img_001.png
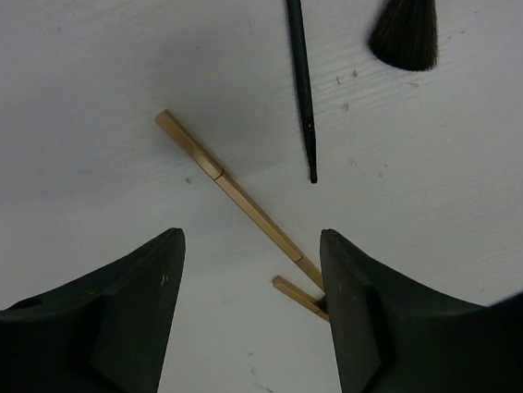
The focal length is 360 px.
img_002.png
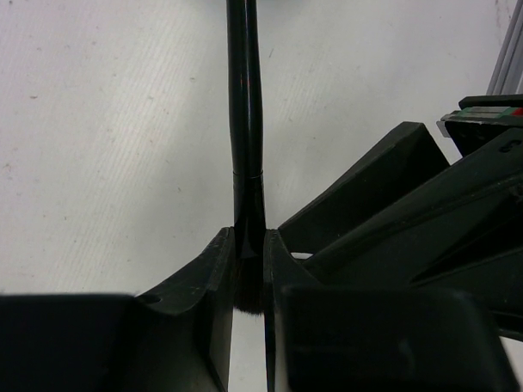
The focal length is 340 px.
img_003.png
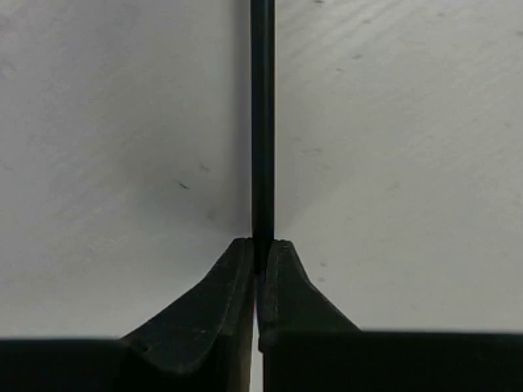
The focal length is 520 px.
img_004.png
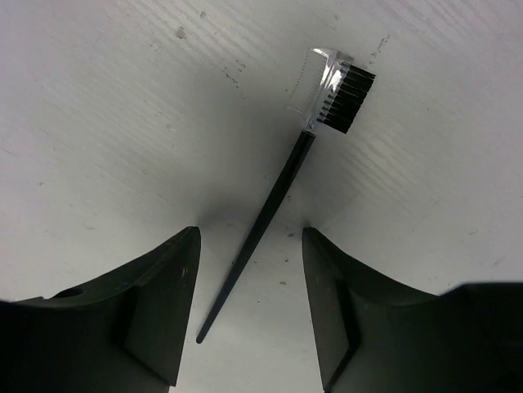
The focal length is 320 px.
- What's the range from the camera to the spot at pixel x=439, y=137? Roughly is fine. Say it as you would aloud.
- Twelve centimetres
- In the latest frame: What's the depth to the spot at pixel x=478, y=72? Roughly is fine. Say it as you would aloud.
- Eleven centimetres
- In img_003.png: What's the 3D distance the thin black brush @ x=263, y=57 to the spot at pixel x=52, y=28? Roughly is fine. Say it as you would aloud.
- Five centimetres
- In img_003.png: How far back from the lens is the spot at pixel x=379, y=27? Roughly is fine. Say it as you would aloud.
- Twelve centimetres
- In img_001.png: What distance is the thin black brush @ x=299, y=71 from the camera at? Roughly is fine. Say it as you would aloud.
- Sixteen centimetres
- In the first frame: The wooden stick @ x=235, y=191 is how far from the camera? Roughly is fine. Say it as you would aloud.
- Nineteen centimetres
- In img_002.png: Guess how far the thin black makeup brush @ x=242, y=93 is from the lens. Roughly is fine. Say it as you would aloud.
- Eleven centimetres
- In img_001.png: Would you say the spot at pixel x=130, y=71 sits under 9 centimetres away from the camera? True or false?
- False
